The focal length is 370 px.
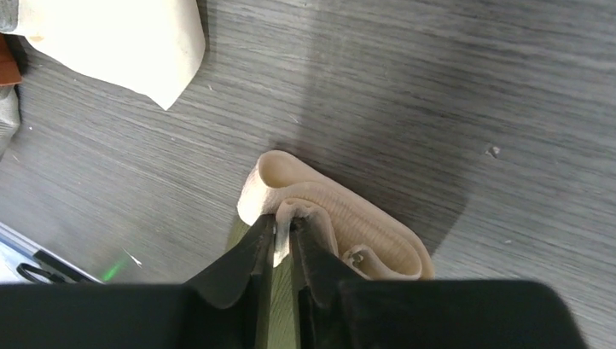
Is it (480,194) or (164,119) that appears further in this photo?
(164,119)

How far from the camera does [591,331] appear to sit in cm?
12.9

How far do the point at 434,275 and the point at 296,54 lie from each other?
0.098m

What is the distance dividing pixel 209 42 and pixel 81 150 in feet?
0.464

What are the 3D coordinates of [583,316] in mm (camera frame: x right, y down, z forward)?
(92, 47, 127)

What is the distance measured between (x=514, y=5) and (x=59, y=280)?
1.670 ft

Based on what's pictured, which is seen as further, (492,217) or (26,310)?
(492,217)

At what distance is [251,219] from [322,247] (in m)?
0.042

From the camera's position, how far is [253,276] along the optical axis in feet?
0.277

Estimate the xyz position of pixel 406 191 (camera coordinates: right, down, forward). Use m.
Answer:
(0.033, 0.006, 0.126)

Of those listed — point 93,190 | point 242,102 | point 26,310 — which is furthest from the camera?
point 93,190

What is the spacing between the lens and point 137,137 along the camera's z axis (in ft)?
0.582

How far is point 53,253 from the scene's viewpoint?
41.5 centimetres

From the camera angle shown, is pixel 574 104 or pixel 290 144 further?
pixel 290 144

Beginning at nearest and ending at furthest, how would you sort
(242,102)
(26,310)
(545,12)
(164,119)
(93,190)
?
(26,310) → (545,12) → (242,102) → (164,119) → (93,190)

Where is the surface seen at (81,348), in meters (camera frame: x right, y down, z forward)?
(-0.019, 0.015, 0.030)

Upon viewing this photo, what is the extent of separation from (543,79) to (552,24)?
0.013 metres

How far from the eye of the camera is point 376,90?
0.107m

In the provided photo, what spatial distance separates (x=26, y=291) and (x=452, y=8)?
93mm

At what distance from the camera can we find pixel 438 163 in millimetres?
113

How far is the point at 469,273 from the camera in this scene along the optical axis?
0.137 metres

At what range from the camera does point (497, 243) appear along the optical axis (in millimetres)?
123

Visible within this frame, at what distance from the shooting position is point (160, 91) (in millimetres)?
127
